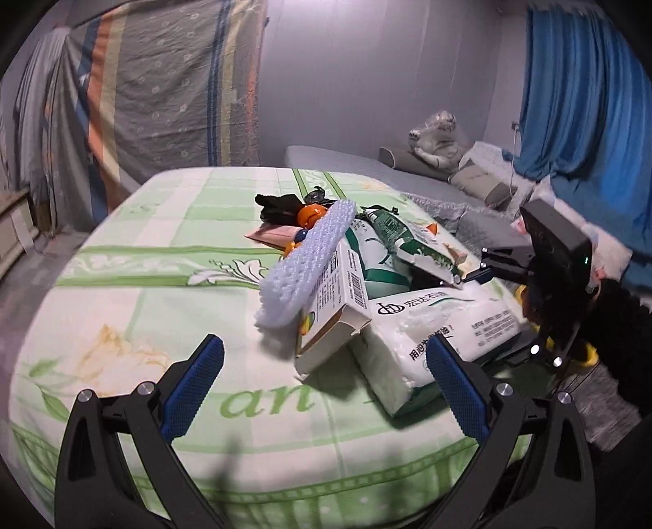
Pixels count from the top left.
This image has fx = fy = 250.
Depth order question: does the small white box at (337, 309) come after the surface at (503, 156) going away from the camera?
No.
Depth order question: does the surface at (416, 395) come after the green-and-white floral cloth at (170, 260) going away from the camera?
No.
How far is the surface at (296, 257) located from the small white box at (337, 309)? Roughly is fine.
About 6 centimeters.
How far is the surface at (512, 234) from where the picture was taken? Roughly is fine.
About 110 centimeters.
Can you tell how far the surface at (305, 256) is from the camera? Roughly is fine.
About 21 centimeters.
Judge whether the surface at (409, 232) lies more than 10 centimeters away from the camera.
Yes.
